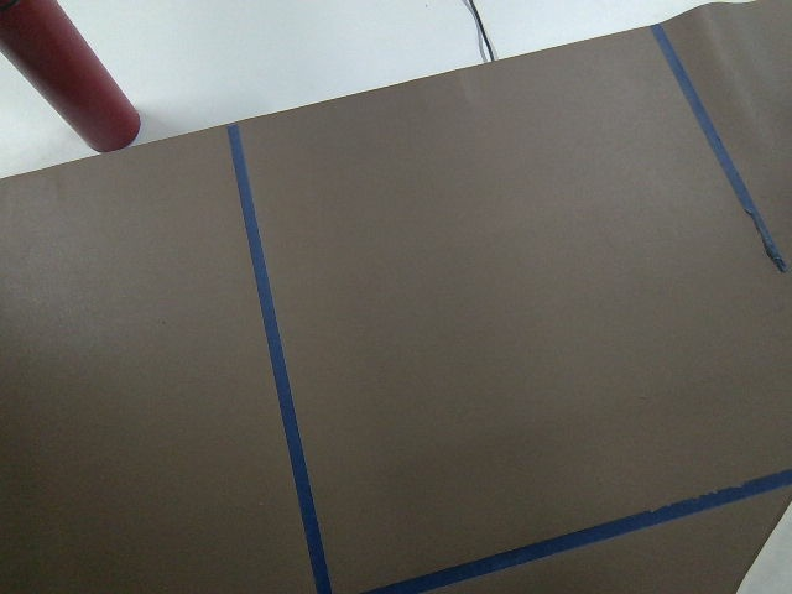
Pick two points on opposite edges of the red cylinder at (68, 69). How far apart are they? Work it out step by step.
Actual size ≈ 6.1 cm
Edge pixels: (38, 92), (93, 52)
Apparent size = √((93 − 38)² + (92 − 52)²) = 68 px
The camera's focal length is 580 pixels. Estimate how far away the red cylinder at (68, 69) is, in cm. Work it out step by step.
Distance from the camera = focal length × actual size / apparent size = 580 × 6.1 / 68 = 52.0 cm
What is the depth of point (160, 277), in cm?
46.8
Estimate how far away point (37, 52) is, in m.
0.479
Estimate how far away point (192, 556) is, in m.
0.400
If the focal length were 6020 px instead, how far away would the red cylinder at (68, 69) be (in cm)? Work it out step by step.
Distance from the camera = focal length × actual size / apparent size = 6020 × 6.1 / 68 = 540.0 cm
